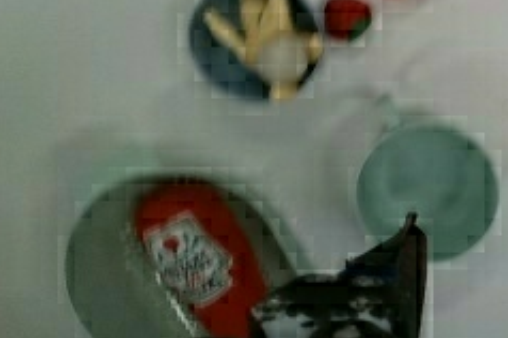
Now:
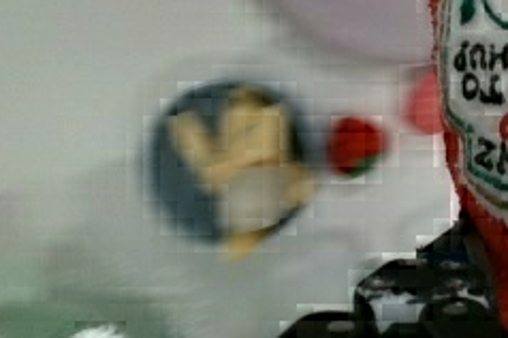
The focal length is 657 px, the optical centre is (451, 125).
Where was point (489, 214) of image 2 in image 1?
moved
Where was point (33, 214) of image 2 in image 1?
out of view
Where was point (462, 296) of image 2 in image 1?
on the gripper
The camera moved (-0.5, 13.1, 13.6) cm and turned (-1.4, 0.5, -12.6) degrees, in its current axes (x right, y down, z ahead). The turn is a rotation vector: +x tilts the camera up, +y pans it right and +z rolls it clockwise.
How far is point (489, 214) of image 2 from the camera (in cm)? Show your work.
Match in image 1: it moved, so can't triangulate
Depth by eye ≈ 14.0 cm
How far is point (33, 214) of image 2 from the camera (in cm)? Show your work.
Match in image 1: out of view, so can't triangulate
Depth by eye ≈ 46.2 cm
